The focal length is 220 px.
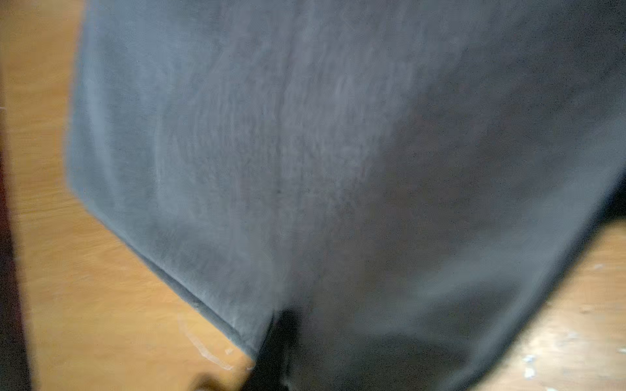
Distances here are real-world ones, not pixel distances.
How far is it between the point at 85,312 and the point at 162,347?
0.102m

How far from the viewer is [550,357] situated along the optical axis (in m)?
0.120

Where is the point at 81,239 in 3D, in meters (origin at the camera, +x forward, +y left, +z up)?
(0.214, 0.229, -0.042)

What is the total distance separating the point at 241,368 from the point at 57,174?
245 millimetres

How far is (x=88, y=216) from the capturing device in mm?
206

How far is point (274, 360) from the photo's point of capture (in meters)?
0.072

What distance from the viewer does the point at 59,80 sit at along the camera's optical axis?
18.5 centimetres

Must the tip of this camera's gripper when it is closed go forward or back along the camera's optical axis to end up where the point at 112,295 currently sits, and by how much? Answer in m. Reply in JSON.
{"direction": "forward", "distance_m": 0.114}

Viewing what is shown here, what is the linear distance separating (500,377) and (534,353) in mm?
23

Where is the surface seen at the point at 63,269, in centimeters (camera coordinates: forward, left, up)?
(22.9, 26.4, -7.4)

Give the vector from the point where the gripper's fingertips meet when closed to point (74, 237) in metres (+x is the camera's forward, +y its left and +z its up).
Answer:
(0.122, 0.240, 0.010)

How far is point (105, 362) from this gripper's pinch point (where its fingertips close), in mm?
268

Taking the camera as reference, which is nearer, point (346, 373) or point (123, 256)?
point (346, 373)

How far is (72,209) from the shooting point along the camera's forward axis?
0.211 m

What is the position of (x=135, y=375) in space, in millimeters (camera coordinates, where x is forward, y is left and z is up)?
(208, 172, -162)

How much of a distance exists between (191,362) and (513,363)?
0.233 metres

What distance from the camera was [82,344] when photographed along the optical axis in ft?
0.748

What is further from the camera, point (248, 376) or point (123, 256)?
point (123, 256)

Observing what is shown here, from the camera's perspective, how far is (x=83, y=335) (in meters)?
0.227

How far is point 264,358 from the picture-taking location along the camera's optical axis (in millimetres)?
72

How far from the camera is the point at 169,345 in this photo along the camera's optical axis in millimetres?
193

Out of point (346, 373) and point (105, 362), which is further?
point (105, 362)

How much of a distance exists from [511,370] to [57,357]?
1.380ft
